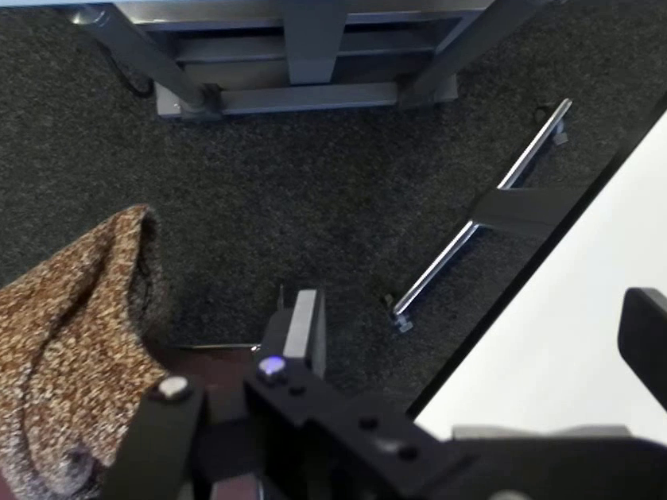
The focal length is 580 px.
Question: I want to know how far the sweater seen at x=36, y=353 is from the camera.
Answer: Approximately 43.9 cm.

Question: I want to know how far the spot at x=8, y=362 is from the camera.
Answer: Approximately 43.2 cm.

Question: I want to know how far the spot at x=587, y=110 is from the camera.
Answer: Approximately 133.5 cm.

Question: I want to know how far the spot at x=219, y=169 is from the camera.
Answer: Approximately 126.5 cm.

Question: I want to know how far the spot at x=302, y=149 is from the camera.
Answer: Approximately 127.6 cm.

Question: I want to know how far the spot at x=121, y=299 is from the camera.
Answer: Approximately 47.2 cm.

